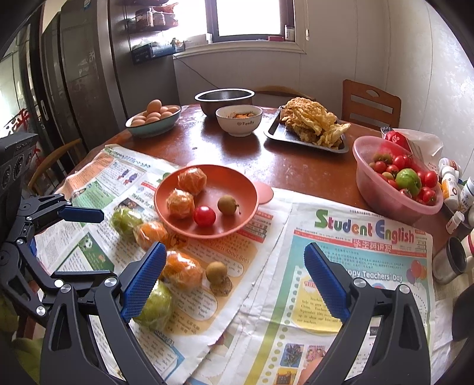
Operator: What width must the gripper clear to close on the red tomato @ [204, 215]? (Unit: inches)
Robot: About 1.1 inches
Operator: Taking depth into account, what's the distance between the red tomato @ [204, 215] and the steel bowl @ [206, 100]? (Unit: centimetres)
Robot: About 38.0 centimetres
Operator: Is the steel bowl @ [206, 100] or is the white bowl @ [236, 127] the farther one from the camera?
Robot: The steel bowl
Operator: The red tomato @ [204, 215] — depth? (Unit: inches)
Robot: About 8.8 inches
